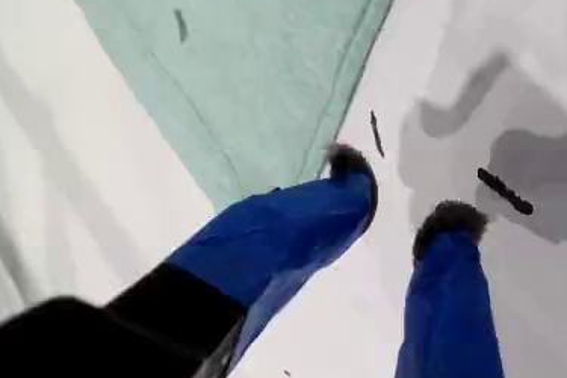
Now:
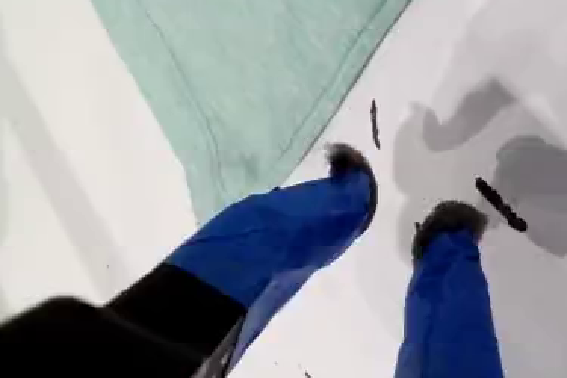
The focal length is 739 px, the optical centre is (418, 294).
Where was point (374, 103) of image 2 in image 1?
[372, 114]
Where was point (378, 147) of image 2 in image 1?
[382, 155]
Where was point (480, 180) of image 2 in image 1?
[481, 170]
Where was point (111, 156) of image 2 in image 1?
[151, 209]
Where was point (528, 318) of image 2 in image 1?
[548, 304]
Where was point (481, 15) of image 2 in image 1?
[458, 9]
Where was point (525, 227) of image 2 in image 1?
[531, 210]
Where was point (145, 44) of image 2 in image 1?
[166, 97]
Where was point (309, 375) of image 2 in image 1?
out of view
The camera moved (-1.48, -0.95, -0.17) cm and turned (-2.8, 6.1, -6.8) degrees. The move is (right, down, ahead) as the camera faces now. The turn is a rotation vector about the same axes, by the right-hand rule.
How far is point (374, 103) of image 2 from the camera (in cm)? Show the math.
Same point in image 1: (372, 114)
Lens distortion: small
With the camera's turn undone = (372, 114) rotated by (2.8, -6.1, 6.8) degrees = (316, 64)
Disparity in x = 316 - 374 = -58 px
Pixels from centre = 316 - 418 = -102 px
Depth = (focal length · move right - pixels from centre · move ahead) / disparity = (739 · (-1.48) - (-102) · (-0.17)) / (-58) = (-1093.72 - 17.34) / (-58) = -1111.06 / (-58) = 19.2 cm
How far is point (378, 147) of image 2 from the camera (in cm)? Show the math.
Same point in image 1: (382, 155)
Lens distortion: small
With the camera's turn undone = (382, 155) rotated by (2.8, -6.1, 6.8) degrees = (321, 108)
Disparity in x = 321 - 378 = -57 px
Pixels from centre = 321 - 418 = -97 px
Depth = (focal length · move right - pixels from centre · move ahead) / disparity = (739 · (-1.48) - (-97) · (-0.17)) / (-57) = (-1093.72 - 16.49) / (-57) = -1110.21 / (-57) = 19.5 cm
